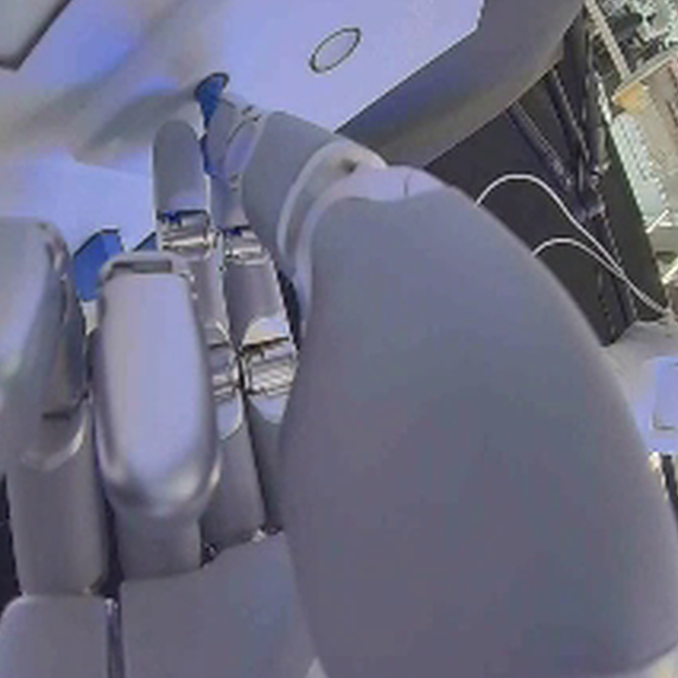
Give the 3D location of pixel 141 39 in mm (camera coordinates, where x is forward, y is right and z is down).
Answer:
(89, -50, -58)

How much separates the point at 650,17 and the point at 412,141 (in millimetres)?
3490

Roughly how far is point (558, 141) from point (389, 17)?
61.2 centimetres

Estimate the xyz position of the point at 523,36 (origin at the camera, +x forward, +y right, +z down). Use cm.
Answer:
(30.3, 15.7, -20.0)

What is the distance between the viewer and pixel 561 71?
601 millimetres

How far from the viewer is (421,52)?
209 mm

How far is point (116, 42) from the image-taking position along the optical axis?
0.085 m

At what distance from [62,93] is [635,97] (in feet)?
11.589

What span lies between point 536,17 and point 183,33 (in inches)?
11.68

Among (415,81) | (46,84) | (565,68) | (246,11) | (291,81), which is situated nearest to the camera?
(46,84)

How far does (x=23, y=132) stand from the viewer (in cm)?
9.0

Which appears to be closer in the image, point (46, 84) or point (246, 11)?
point (46, 84)

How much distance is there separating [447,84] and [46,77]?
0.292m

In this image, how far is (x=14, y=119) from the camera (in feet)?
0.276

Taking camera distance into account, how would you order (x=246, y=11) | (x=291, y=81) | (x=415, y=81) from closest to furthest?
1. (x=246, y=11)
2. (x=291, y=81)
3. (x=415, y=81)

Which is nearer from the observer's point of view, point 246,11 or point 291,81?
point 246,11

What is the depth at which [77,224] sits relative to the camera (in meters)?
0.146

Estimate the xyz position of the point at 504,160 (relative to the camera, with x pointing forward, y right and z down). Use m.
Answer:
(0.649, 0.274, -0.230)

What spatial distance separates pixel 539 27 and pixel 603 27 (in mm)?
2925

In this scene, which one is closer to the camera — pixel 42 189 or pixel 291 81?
pixel 42 189

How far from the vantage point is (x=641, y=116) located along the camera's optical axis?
2.552m

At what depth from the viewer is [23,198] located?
11.3 cm

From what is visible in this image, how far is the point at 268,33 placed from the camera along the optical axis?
0.118m
